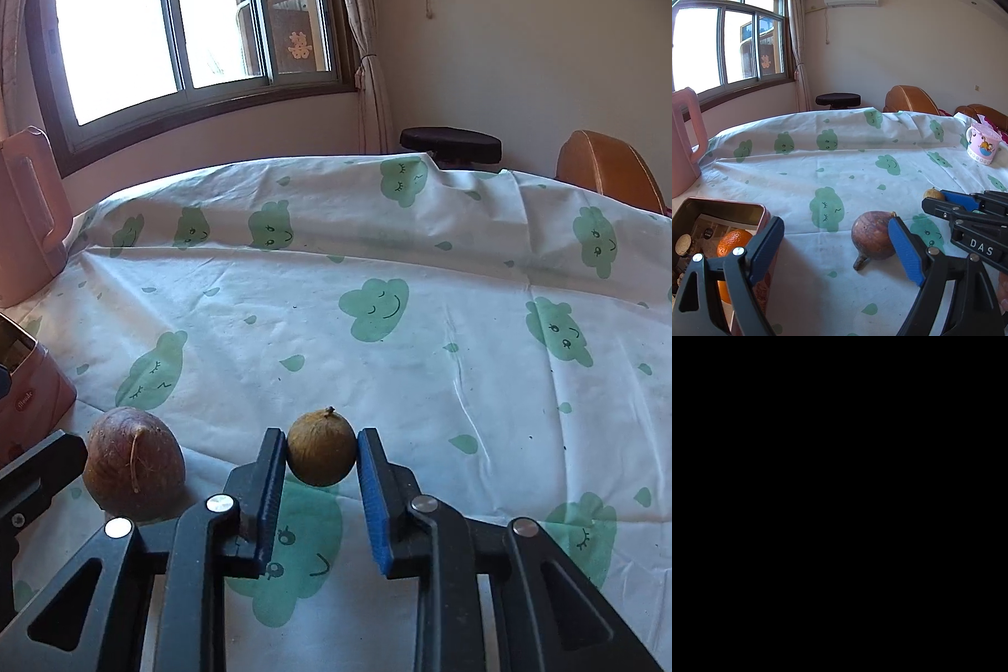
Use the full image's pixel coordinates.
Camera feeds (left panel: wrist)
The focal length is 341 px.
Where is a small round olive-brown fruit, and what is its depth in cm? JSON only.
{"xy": [321, 447], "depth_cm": 11.0}
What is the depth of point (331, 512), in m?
0.13
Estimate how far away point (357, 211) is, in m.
0.27
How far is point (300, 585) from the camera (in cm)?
10.6
